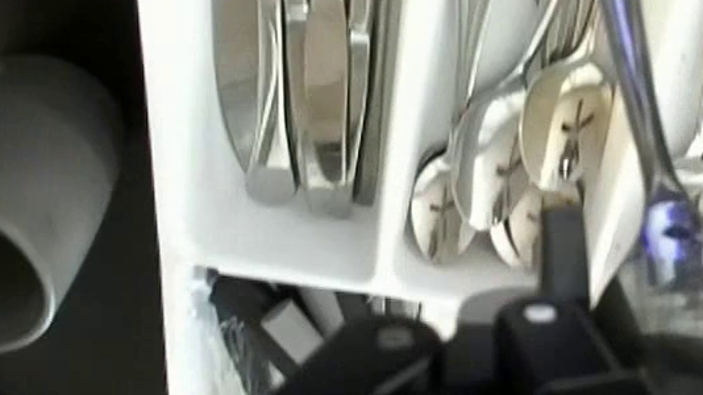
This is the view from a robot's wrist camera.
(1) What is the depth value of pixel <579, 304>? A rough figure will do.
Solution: 13 cm
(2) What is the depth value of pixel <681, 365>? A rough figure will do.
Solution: 15 cm
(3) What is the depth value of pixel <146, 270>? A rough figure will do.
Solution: 53 cm
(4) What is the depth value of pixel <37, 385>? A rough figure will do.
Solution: 61 cm
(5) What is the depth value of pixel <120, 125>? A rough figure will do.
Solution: 46 cm
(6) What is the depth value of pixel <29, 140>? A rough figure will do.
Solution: 40 cm
